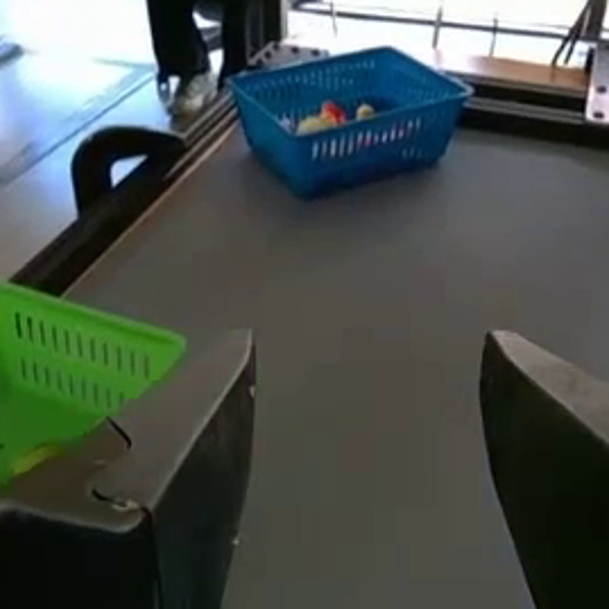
Q1. Suppose the picture is shown in a mirror. Does the green basket at x=26, y=363 then appear on the left?
A1. no

Q2. If the image were rotated a full 360 degrees, which side would the green basket at x=26, y=363 be on, right or left?
A2. left

